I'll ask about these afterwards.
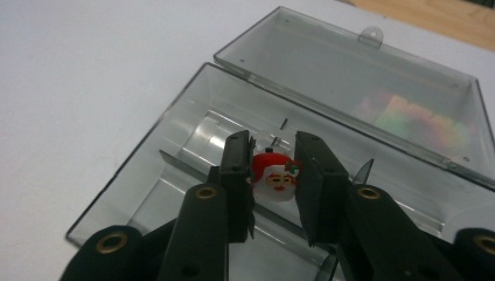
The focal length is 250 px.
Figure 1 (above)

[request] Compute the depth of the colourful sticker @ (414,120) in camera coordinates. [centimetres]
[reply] The distance from the camera to the colourful sticker @ (414,120) is 19.7 centimeters.
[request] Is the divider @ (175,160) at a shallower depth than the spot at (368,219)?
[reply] nope
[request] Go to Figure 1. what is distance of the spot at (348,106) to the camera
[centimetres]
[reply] The spot at (348,106) sits 20.2 centimeters from the camera.
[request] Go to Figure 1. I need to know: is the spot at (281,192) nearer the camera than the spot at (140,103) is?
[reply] yep
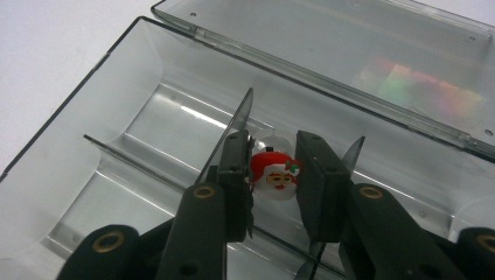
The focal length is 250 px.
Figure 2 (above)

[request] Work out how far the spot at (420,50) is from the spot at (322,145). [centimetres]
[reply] From the spot at (420,50) to the spot at (322,145) it is 13.2 centimeters.
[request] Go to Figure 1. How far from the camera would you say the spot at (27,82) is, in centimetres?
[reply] In camera coordinates, the spot at (27,82) has a depth of 20.9 centimeters.
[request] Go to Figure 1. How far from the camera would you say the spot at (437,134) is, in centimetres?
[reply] Along the camera's viewing axis, the spot at (437,134) is 19.2 centimeters out.
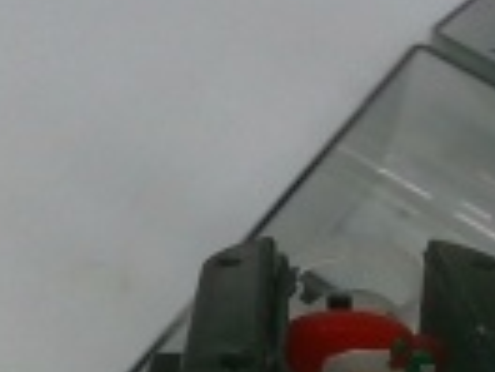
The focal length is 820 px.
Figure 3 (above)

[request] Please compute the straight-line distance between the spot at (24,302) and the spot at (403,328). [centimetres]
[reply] The direct distance between the spot at (24,302) and the spot at (403,328) works out to 14.5 centimeters.
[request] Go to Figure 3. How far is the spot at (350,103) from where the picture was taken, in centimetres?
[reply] The spot at (350,103) has a depth from the camera of 25.1 centimeters.
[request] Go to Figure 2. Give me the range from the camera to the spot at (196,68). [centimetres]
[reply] The spot at (196,68) is at a depth of 15.9 centimeters.
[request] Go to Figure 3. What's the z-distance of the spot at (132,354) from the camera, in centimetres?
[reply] Judging by eye, the spot at (132,354) is 20.2 centimeters from the camera.
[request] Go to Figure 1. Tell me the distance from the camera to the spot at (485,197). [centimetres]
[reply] Seen from the camera, the spot at (485,197) lies at a depth of 14.4 centimeters.
